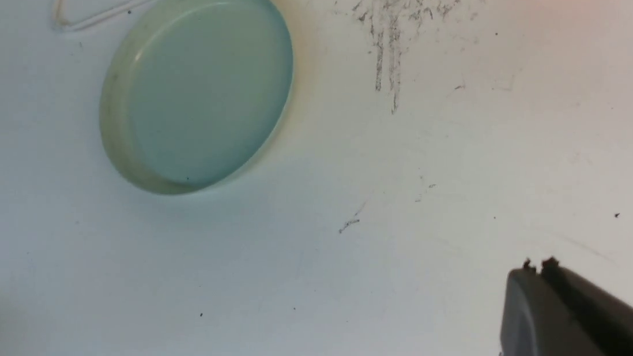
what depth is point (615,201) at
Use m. 0.301m
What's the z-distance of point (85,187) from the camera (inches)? 19.0in
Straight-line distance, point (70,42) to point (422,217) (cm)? 41.2cm
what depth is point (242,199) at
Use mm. 409mm
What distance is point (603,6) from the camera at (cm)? 33.2cm
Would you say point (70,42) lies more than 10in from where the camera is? yes
